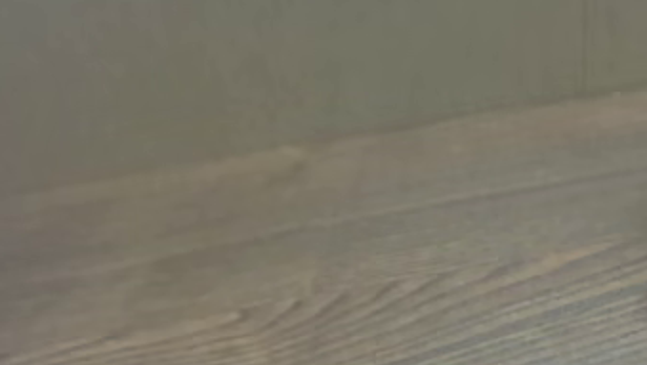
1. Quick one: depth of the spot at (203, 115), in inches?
24.3
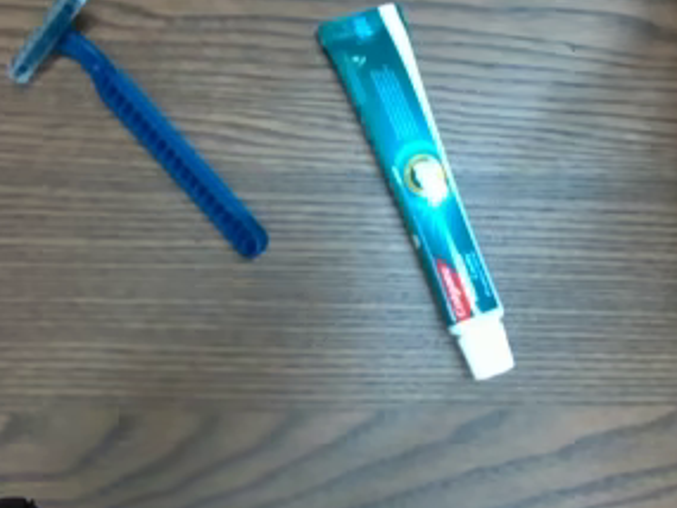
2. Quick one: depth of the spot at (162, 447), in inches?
11.4
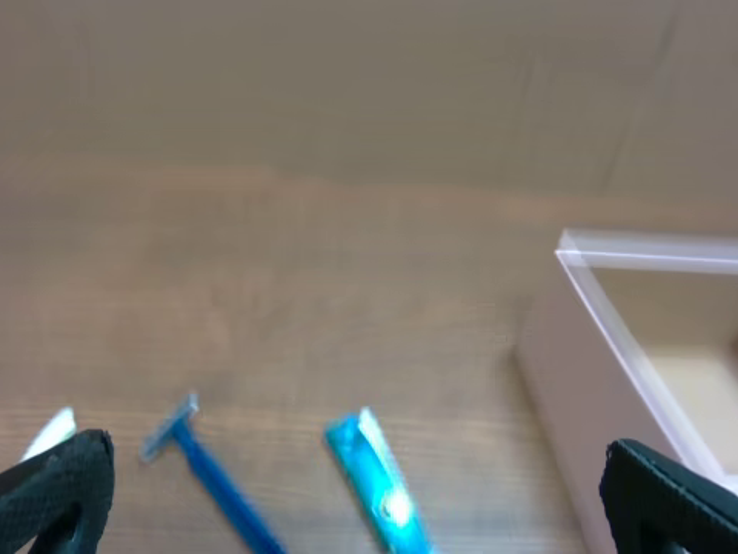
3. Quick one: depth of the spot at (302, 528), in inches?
10.9
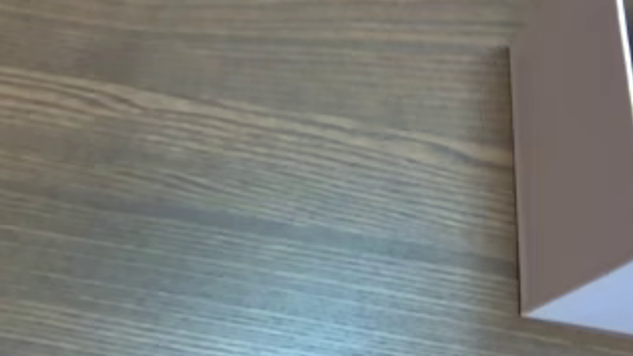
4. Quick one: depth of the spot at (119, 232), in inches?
13.0
